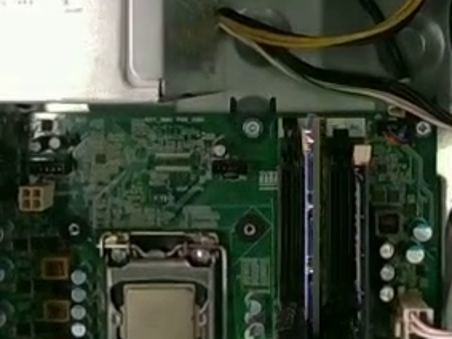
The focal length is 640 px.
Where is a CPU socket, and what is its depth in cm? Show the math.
Position in the image: (165, 275)
Opposite edges: (109, 308), (219, 308)
Apparent span = 219 - 109 = 110 px
Physical span ≈ 4.6 cm
Depth = focal length × physical span / apparent span = 640 × 4.6 / 110 = 26.8 cm
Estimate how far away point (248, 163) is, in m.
0.271
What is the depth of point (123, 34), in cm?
12.9
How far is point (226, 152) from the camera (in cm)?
27.1
